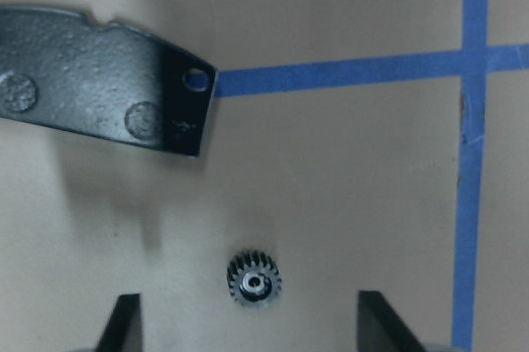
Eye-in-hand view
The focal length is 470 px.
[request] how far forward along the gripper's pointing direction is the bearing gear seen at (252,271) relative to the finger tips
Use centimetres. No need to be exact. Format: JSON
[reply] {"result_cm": 3}
